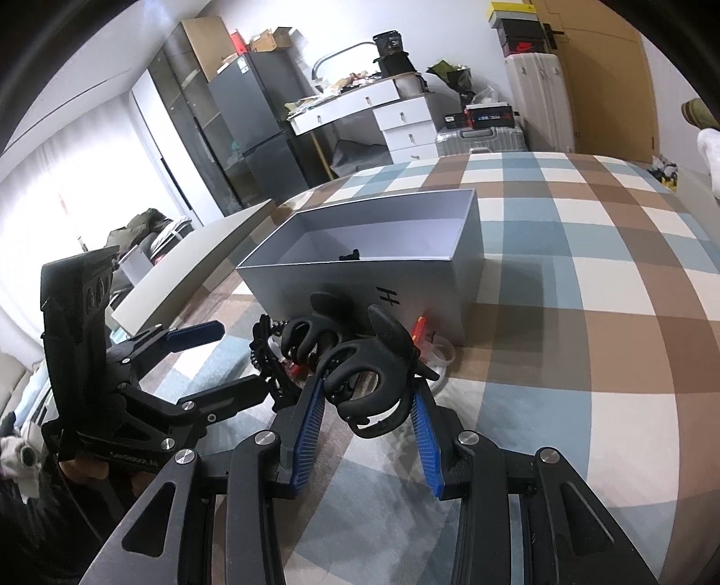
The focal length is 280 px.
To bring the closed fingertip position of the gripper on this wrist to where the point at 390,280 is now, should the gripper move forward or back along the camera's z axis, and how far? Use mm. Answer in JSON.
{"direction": "forward", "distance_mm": 23}

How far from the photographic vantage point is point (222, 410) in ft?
0.408

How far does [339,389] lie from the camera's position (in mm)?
114

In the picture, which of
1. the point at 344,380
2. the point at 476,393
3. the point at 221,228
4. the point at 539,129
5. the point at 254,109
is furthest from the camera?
the point at 254,109

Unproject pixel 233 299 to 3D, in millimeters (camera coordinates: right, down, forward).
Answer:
(-174, -18, 328)

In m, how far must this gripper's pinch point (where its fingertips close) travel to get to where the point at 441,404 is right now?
0.044

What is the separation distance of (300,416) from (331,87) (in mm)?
2011

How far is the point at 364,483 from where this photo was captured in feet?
0.408

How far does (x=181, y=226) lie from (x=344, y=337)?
1.875 meters

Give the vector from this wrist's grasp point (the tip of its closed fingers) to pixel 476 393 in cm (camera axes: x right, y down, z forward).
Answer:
(5.9, 0.8, 1.1)

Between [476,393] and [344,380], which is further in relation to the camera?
[476,393]

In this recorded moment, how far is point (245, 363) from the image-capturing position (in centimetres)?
22.7

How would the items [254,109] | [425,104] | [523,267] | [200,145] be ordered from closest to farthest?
[523,267], [425,104], [254,109], [200,145]

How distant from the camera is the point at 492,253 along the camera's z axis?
22.2cm

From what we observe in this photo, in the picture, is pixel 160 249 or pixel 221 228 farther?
pixel 160 249

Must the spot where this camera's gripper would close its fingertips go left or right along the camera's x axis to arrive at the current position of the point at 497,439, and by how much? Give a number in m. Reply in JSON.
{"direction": "right", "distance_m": 0.063}

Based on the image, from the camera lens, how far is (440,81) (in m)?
1.365

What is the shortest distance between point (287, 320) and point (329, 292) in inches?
3.13

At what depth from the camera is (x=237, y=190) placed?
7.637 feet

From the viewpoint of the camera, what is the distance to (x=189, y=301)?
355mm

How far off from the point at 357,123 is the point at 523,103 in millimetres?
1323

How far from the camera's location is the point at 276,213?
1.626 ft

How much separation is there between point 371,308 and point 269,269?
0.113 meters

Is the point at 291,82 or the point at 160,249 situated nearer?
the point at 160,249

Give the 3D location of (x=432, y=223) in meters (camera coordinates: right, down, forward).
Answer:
(0.053, -0.074, 0.218)

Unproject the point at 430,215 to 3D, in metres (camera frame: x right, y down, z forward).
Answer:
(0.051, -0.079, 0.213)

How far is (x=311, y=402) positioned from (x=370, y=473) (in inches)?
2.45
